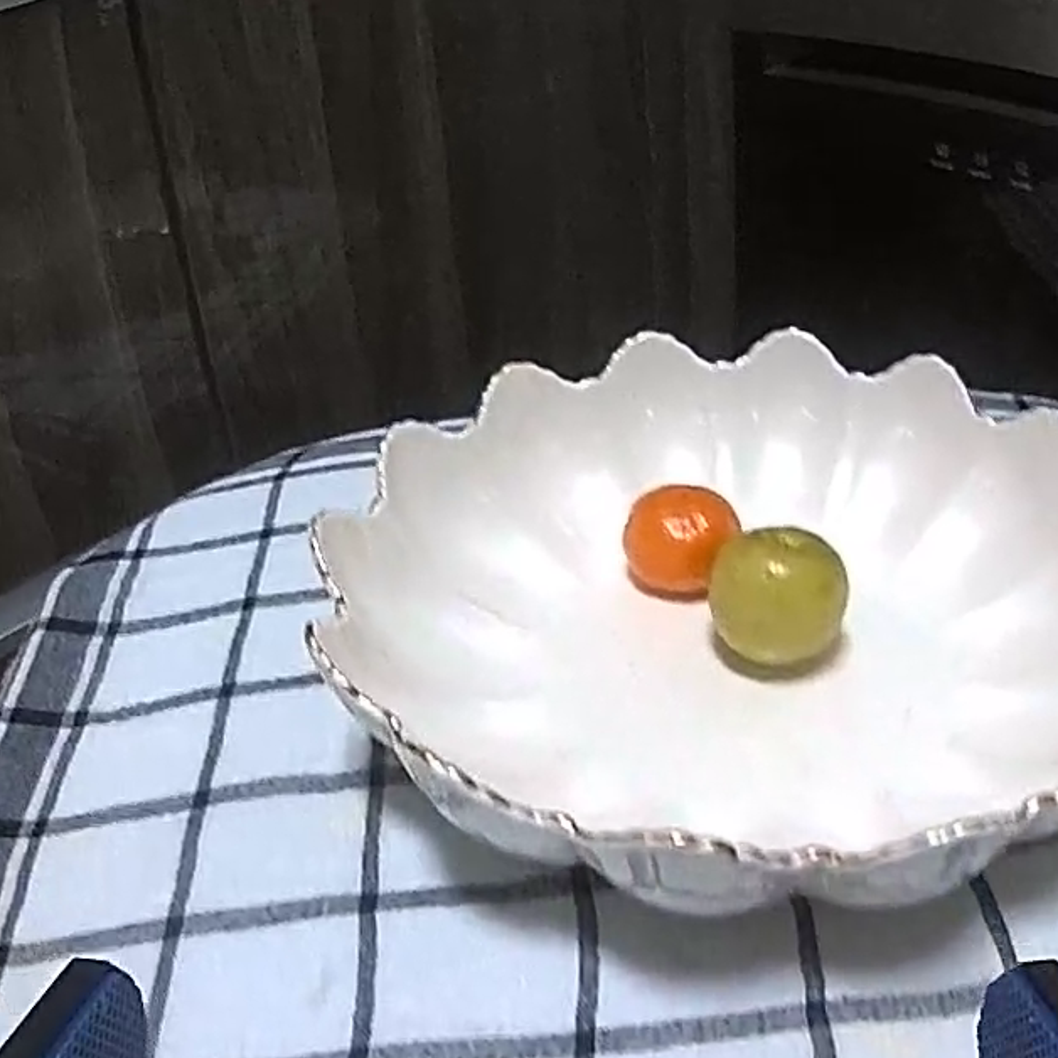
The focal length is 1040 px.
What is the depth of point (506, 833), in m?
0.255
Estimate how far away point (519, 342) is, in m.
0.692
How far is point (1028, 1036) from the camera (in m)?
0.096
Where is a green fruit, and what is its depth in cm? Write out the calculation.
Location: (775, 598)
Edges: (765, 668), (789, 527)
Apparent size = √((789 - 765)² + (668 - 527)²) = 143 px
Real size ≈ 4.8 cm
Depth = focal length · real size / apparent size = 1040 · 4.8 / 143 = 34.9 cm
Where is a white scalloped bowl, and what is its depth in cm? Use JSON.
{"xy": [570, 711], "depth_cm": 34.8}
